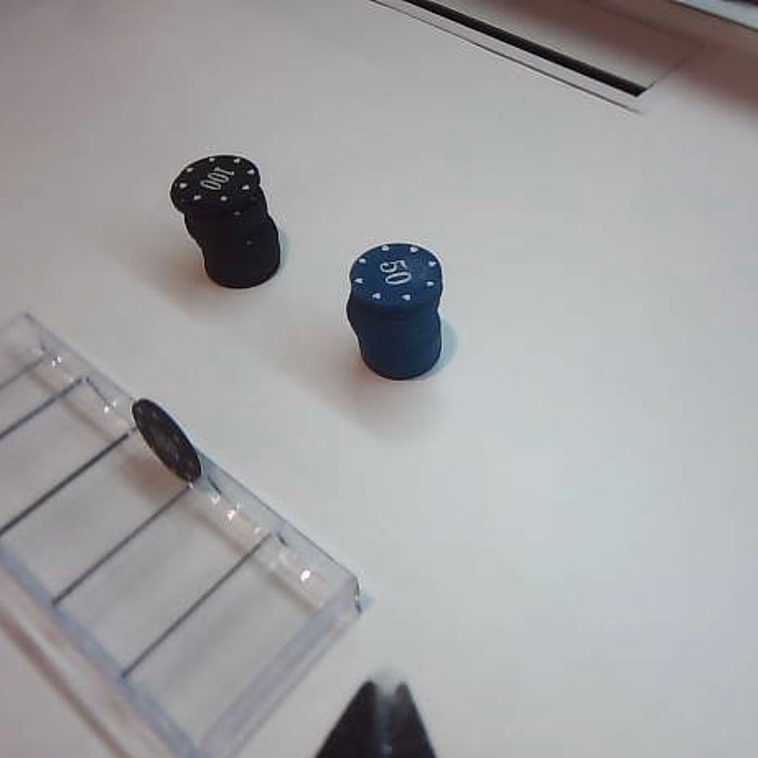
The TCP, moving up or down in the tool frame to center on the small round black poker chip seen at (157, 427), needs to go 8.7 cm down.
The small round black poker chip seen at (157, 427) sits 23.3 cm from the gripper's fingertips.
